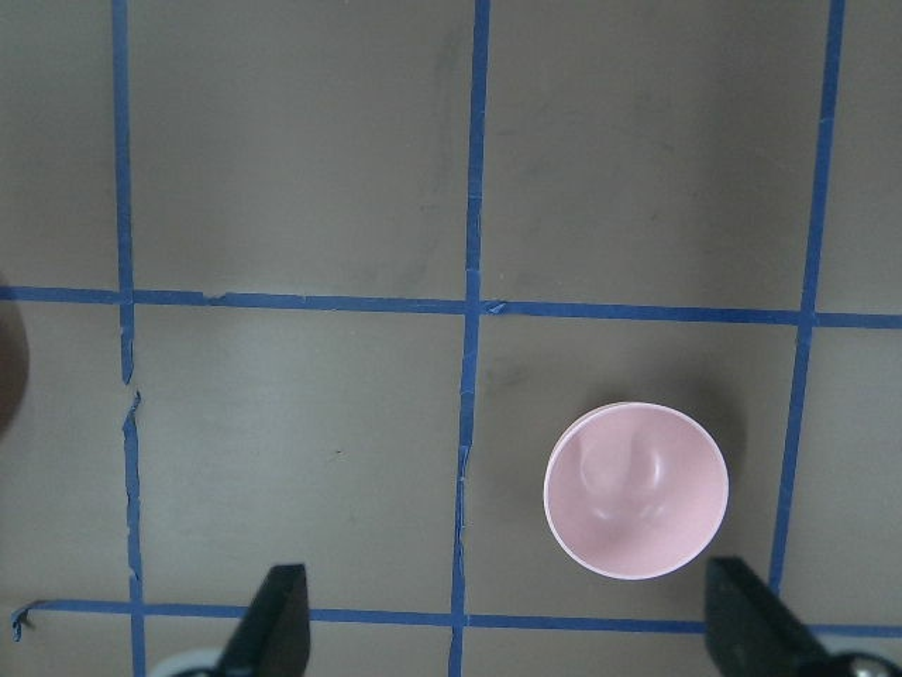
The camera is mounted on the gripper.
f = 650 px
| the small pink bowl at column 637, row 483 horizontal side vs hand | right |
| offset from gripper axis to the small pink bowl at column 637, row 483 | 11.9cm to the right; 7.8cm down |
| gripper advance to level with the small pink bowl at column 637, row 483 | 30.9cm |
